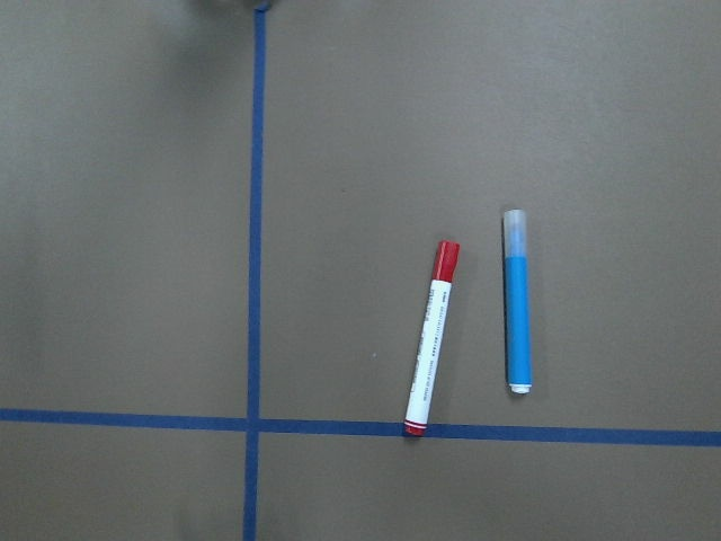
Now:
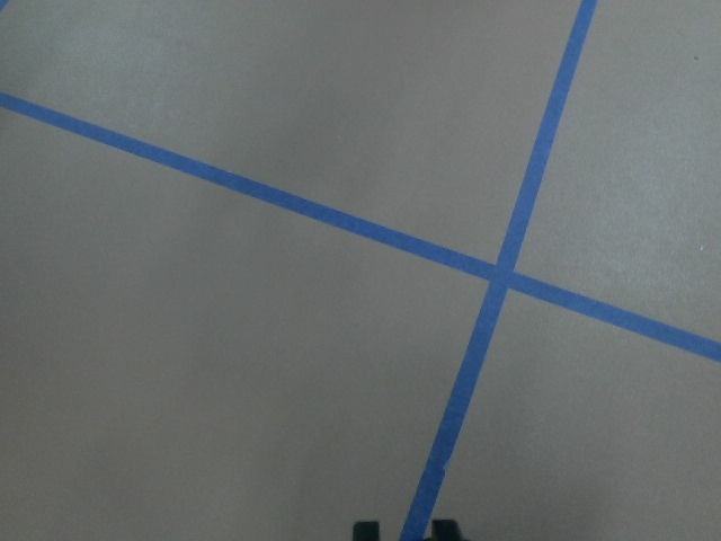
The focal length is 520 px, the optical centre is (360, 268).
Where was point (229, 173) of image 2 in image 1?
[55, 412]
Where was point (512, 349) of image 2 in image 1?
[271, 475]
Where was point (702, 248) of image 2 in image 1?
[374, 354]
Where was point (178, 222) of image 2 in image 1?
[37, 463]
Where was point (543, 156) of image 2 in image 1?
[257, 319]
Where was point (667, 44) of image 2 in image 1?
[321, 185]
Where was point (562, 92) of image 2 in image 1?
[257, 259]
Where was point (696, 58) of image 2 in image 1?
[344, 190]
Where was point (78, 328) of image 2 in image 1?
out of view
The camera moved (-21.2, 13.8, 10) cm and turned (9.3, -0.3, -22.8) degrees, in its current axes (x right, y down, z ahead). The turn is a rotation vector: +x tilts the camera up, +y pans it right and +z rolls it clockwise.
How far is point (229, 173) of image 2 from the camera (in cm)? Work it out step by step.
Match in image 1: (55, 412)
Lens distortion: small
With the camera's turn undone = (55, 412) rotated by (-9.3, 0.3, 22.8) degrees = (-3, 367)
Disparity in x = -3 − 229 = -232 px
Pixels from centre = -3 − 360 = -363 px
Depth = (focal length × move right − pixels from centre × move ahead) ÷ disparity = (520 × (-21.2) − (-363) × 10) ÷ (-232) = (-11024 − (-3630)) ÷ (-232) = -7394 ÷ (-232) = 31.9 cm
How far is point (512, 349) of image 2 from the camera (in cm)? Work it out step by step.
Match in image 1: (271, 475)
Lens distortion: small
With the camera's turn undone = (271, 475) rotated by (-9.3, 0.3, 22.8) degrees = (171, 522)
Disparity in x = 171 − 512 = -341 px
Pixels from centre = 171 − 360 = -189 px
Depth = (focal length × move right − pixels from centre × move ahead) ÷ disparity = (520 × (-21.2) − (-189) × 10) ÷ (-341) = (-11024 − (-1890)) ÷ (-341) = -9134 ÷ (-341) = 26.8 cm
